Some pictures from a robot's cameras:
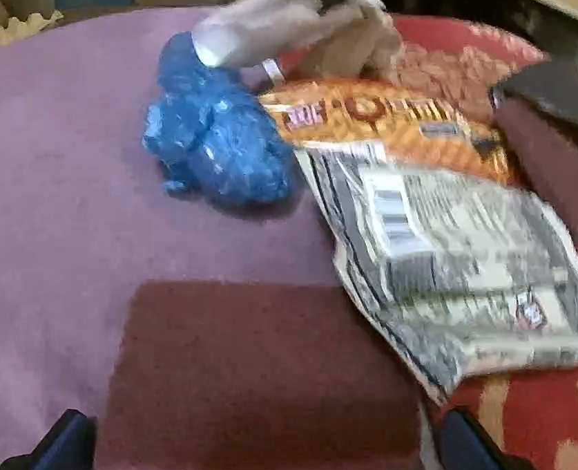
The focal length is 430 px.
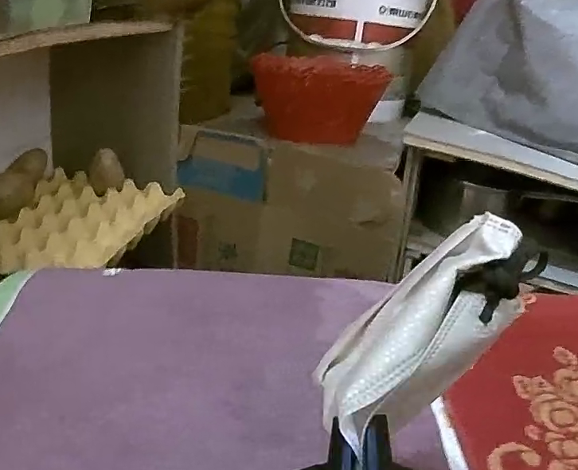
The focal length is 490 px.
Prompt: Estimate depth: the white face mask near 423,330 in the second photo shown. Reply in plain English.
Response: The picture puts the white face mask near 423,330 in the second photo shown at a depth of 11.7 cm.

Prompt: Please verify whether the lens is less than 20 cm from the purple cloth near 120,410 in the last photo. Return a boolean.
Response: False

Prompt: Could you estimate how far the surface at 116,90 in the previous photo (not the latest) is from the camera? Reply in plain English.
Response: The surface at 116,90 in the previous photo (not the latest) is at a depth of 24.2 cm.

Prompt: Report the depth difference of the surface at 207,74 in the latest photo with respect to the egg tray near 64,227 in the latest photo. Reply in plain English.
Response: The range offset of the surface at 207,74 in the latest photo beyond the egg tray near 64,227 in the latest photo is 22.6 cm.

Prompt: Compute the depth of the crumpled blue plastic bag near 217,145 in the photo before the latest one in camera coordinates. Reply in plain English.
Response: Measured from the camera, the crumpled blue plastic bag near 217,145 in the photo before the latest one is 15.2 cm away.

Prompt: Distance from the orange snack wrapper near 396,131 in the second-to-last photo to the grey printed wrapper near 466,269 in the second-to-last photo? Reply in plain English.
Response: The grey printed wrapper near 466,269 in the second-to-last photo and the orange snack wrapper near 396,131 in the second-to-last photo are 7.5 cm apart.

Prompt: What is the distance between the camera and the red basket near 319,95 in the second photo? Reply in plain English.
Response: The estimated depth of the red basket near 319,95 in the second photo from the camera is 72.2 cm.

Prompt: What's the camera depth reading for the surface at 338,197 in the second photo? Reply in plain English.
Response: In camera coordinates, the surface at 338,197 in the second photo has a depth of 69.0 cm.

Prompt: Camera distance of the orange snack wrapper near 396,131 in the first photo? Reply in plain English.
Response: Looking through the camera, the orange snack wrapper near 396,131 in the first photo is about 18.1 cm away.

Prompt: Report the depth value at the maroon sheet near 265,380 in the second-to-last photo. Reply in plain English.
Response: Seen from the camera, the maroon sheet near 265,380 in the second-to-last photo lies at a depth of 10.6 cm.

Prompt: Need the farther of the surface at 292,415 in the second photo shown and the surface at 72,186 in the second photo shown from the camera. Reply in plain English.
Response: For the surface at 292,415 in the second photo shown versus the surface at 72,186 in the second photo shown, the deeper object is the surface at 72,186 in the second photo shown.

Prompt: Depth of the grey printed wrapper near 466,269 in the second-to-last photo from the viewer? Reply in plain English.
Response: As far as I can tell, the grey printed wrapper near 466,269 in the second-to-last photo is 13.4 cm from the camera.

